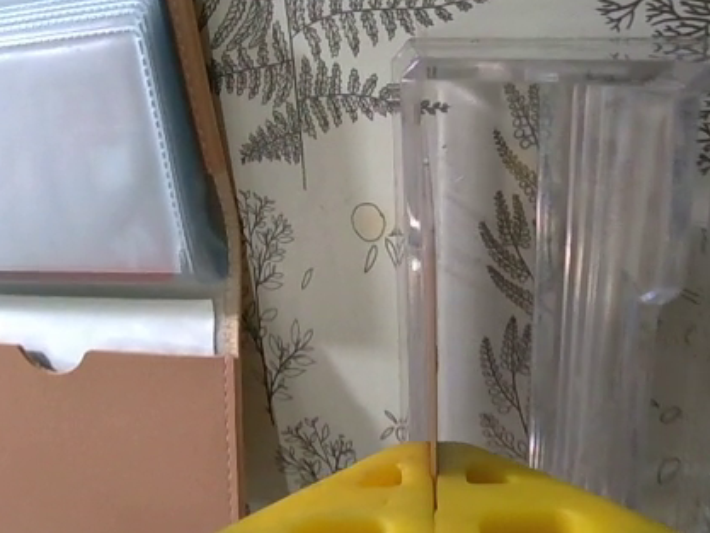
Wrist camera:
Farther one, the spot at (x=441, y=489) or the spot at (x=498, y=280)? -> the spot at (x=498, y=280)
quick check: the spot at (x=669, y=394) or the spot at (x=213, y=229) closer to cam? -> the spot at (x=669, y=394)
distance from camera to the spot at (x=264, y=104)? In centimeters, please. -> ~14.5 centimetres
The spot at (x=300, y=147) — depth? In centimeters, please. -> ~14.6 centimetres
What is the Euclidean distance between the spot at (x=198, y=387) and the spot at (x=264, y=104)? In centimeters, please. -> ~6.7 centimetres
Can you tell how far the spot at (x=198, y=387) is from the camera? In centimeters, please. -> ~16.2 centimetres
Q: distance between the spot at (x=213, y=229) and the spot at (x=441, y=489)? In centimeters, please. -> ~9.4 centimetres
